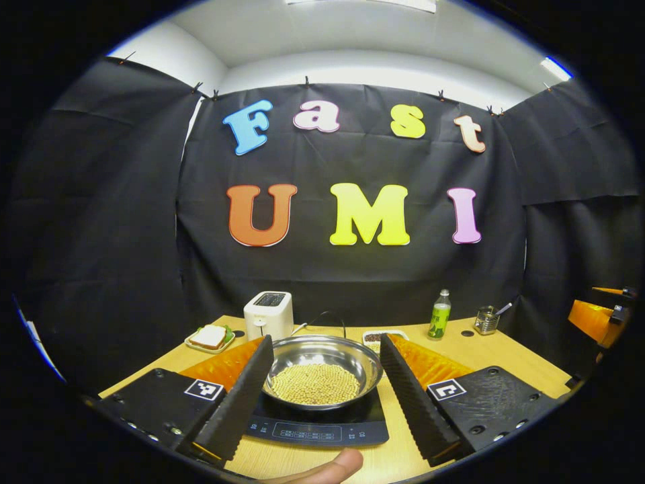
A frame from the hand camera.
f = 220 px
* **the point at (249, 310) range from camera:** 0.559m
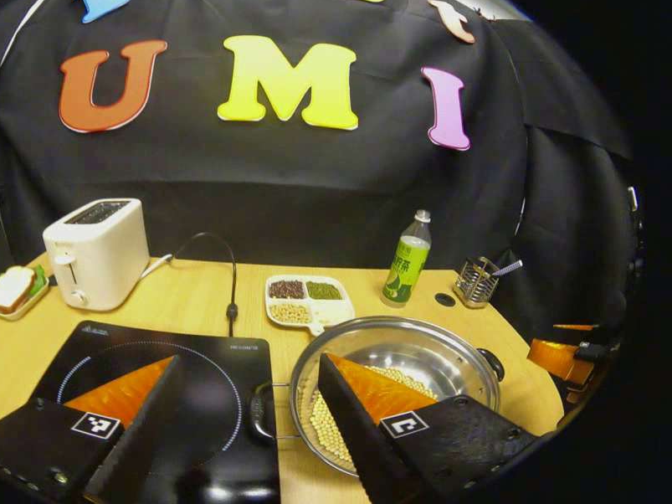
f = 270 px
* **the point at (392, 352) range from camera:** 0.326m
